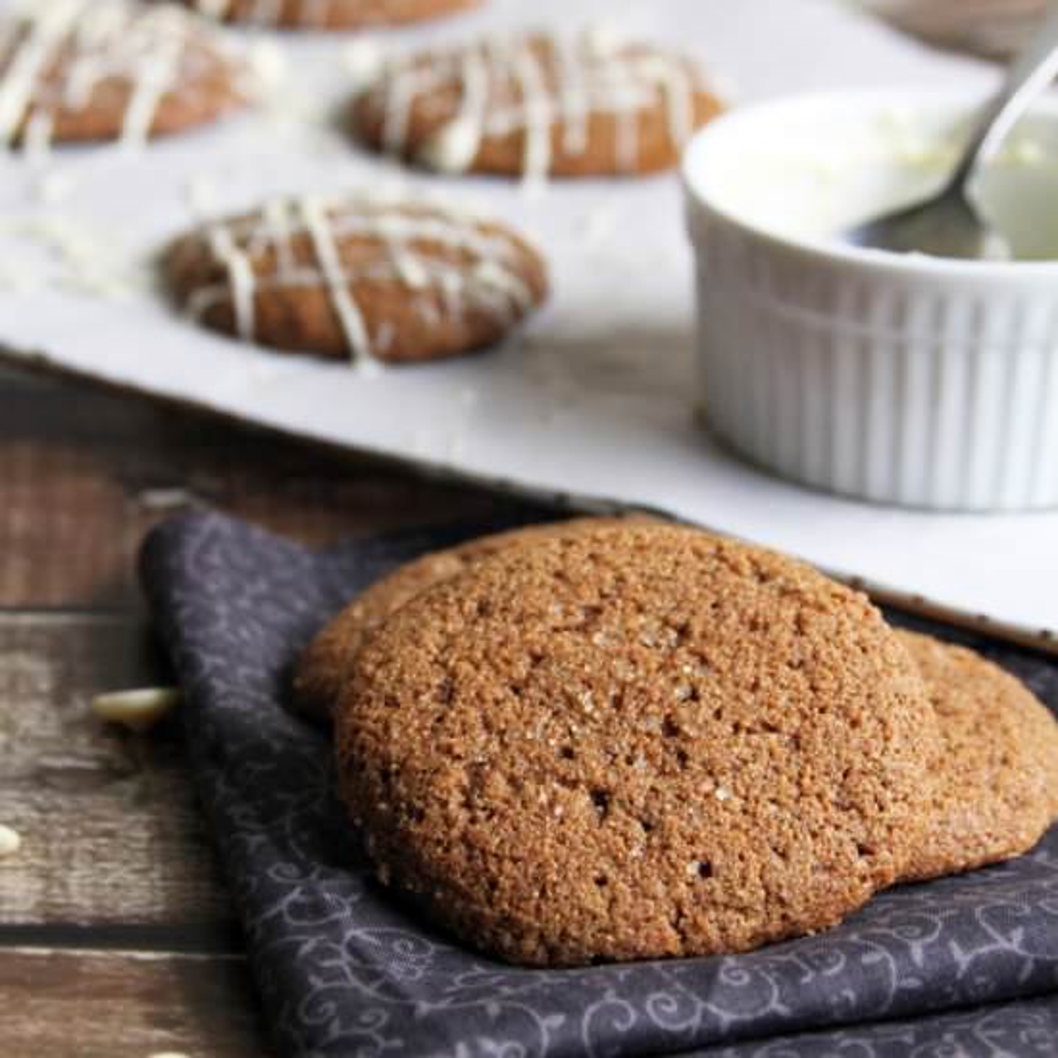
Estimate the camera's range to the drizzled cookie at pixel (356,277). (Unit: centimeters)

52.3

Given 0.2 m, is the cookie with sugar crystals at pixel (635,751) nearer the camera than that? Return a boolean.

False

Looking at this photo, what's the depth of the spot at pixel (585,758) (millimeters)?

377

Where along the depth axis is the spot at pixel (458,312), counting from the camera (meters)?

0.520

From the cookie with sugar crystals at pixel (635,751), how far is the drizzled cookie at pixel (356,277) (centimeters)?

16.8

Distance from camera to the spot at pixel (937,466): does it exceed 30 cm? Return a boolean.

True

